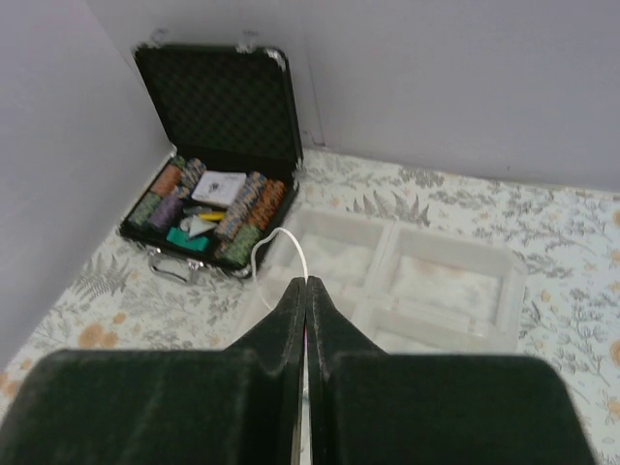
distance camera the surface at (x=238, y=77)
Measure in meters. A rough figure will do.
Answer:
0.61
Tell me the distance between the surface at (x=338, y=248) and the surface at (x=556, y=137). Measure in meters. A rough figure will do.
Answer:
0.35
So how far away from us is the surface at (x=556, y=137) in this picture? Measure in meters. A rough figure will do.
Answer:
0.54
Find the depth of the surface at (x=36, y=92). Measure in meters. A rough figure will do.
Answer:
0.63
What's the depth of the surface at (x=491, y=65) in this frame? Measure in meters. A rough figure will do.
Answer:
0.49
